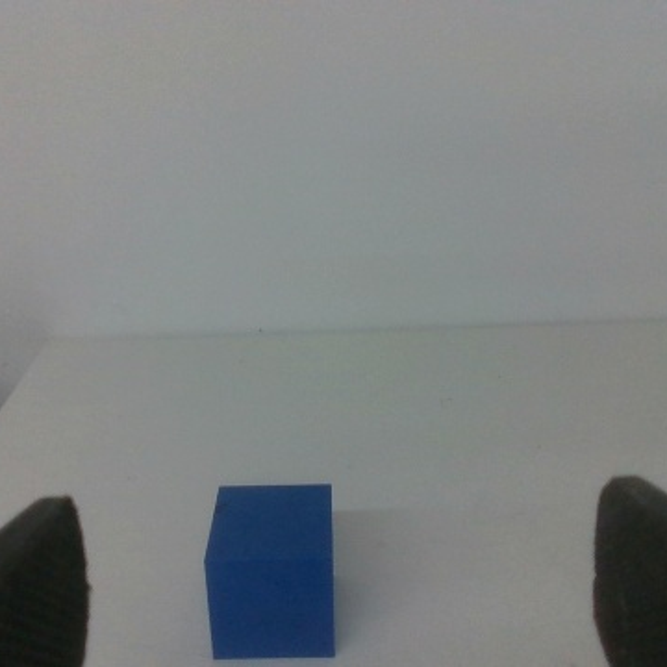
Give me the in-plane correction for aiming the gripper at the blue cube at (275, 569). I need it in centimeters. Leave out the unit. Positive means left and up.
[2.1, -12.7]

